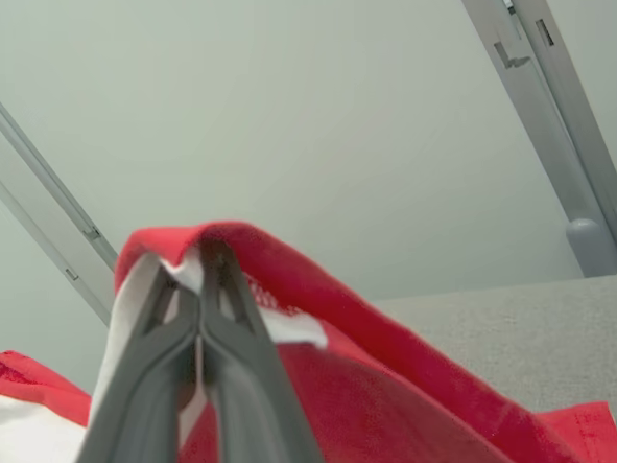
### Quick one: pixel (125, 14) nearer the lens than pixel (613, 301)? (yes/no)
No.

### Need depth of pixel (608, 42) from the camera.
The depth is 62.4 cm.

### Seen from the camera, which is farther off, pixel (132, 213) or pixel (390, 258)?
The farther one is pixel (132, 213).

